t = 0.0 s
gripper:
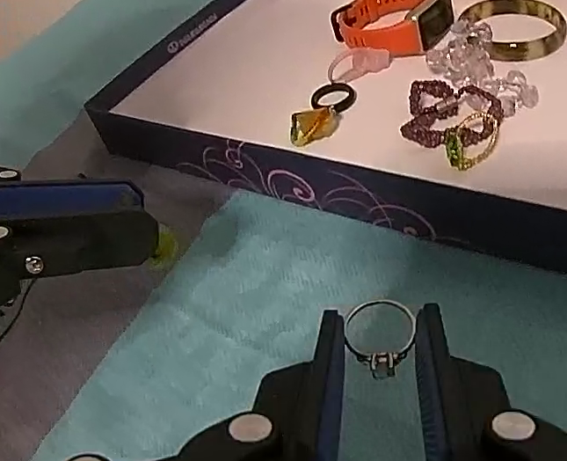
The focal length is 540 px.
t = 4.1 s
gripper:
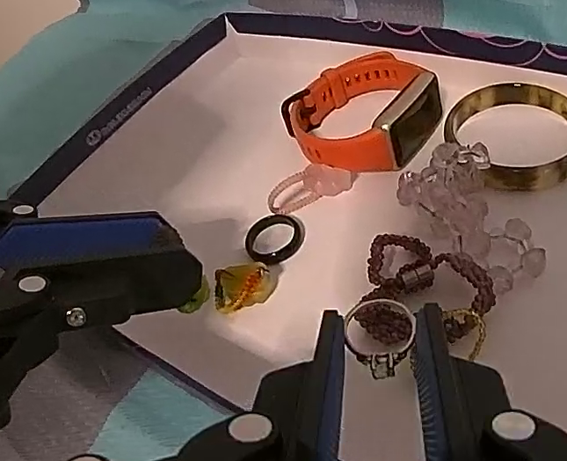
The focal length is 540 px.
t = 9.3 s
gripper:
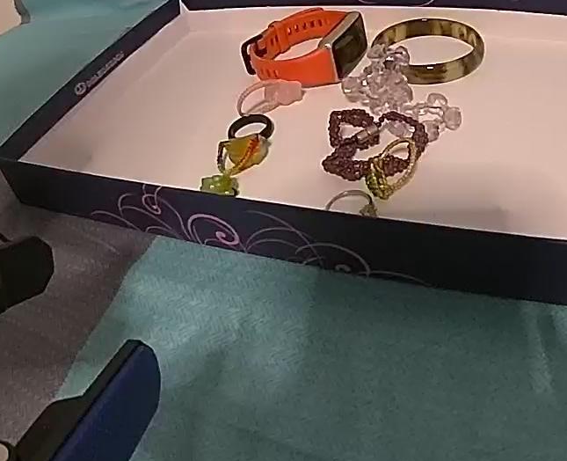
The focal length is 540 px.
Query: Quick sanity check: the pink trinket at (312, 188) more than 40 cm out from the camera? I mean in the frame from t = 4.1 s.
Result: no
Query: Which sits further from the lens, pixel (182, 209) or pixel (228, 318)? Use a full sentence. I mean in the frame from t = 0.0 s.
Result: Of pixel (228, 318) and pixel (182, 209), the more remote from the camera is pixel (182, 209).
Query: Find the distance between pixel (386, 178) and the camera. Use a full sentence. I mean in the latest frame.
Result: The z-distance from the camera to pixel (386, 178) is 21.4 cm.
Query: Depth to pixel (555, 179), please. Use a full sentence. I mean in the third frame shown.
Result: The depth of pixel (555, 179) is 19.4 cm.
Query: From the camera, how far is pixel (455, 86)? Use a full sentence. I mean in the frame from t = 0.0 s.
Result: The distance between the lens and pixel (455, 86) is 24.7 cm.
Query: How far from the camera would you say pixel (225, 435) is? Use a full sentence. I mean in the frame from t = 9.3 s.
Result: Relative to the camera, pixel (225, 435) sits at a depth of 15.9 cm.
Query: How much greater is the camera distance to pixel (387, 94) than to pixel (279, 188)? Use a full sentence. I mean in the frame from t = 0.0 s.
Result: Taking pixel (279, 188) as the reference, pixel (387, 94) is farther away by 3.5 cm.
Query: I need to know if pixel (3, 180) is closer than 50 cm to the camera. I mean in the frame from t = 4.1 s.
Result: yes
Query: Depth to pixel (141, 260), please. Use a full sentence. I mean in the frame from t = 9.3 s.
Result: The photo places pixel (141, 260) at a depth of 22.1 cm.
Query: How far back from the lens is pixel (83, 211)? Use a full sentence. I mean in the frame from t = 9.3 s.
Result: By my estimate, pixel (83, 211) is 24.3 cm from the camera.
